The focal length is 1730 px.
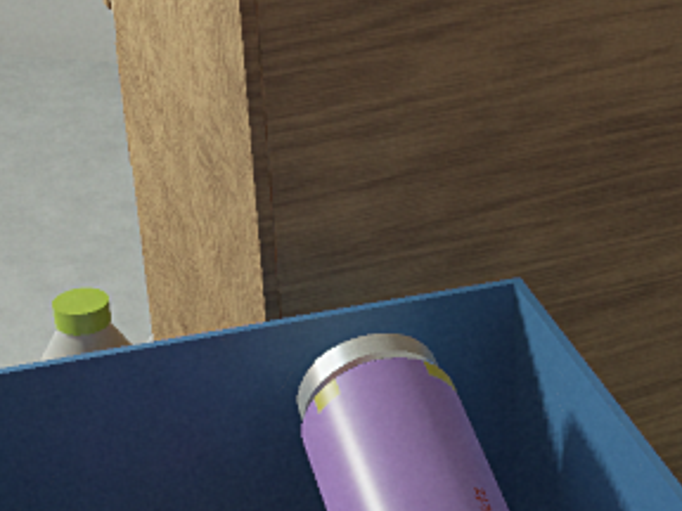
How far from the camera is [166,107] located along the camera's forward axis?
36.58 inches

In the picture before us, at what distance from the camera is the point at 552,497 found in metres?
0.78

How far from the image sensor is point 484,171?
84.1 centimetres

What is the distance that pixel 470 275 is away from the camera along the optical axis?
864 mm

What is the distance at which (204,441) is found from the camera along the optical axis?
77.4cm

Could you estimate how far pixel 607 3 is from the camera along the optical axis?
826 millimetres

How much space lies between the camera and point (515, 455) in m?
0.82

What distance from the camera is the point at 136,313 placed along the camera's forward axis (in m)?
2.55
